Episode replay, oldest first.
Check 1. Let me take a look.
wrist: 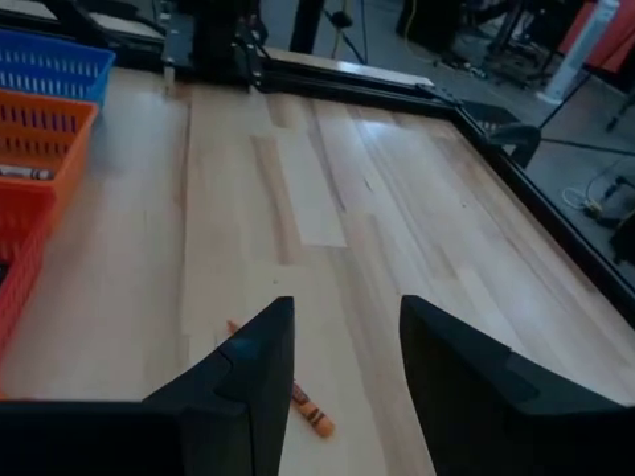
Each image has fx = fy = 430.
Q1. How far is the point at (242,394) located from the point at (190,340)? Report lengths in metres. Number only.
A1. 0.22

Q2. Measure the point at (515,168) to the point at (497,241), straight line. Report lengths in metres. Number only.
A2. 0.16

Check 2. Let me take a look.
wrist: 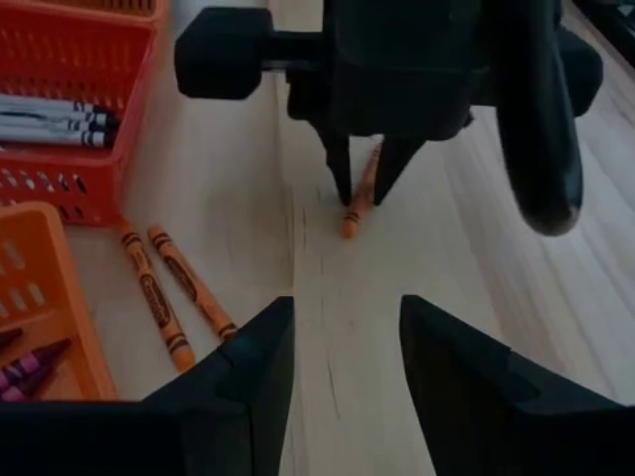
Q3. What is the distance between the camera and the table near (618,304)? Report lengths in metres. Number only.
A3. 0.26

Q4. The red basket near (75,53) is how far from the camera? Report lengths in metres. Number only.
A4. 0.24

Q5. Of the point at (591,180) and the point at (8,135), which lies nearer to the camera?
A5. point at (8,135)

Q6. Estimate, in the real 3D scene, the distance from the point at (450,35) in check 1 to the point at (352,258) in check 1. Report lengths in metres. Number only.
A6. 4.51

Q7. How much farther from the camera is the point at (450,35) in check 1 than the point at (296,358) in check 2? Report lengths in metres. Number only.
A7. 4.01

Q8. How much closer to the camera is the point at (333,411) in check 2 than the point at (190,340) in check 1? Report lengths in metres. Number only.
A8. 0.07

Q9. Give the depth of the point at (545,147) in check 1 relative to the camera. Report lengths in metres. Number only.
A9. 3.14

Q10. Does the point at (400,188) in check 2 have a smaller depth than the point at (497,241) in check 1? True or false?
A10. True

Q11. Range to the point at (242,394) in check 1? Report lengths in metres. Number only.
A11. 0.06

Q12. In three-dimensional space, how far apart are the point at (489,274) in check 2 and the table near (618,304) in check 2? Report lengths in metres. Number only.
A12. 0.08

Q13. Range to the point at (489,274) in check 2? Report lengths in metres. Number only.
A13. 0.25

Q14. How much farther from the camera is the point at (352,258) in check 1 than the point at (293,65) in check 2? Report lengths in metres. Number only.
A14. 0.16

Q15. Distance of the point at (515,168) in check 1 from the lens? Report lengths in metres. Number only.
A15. 0.55

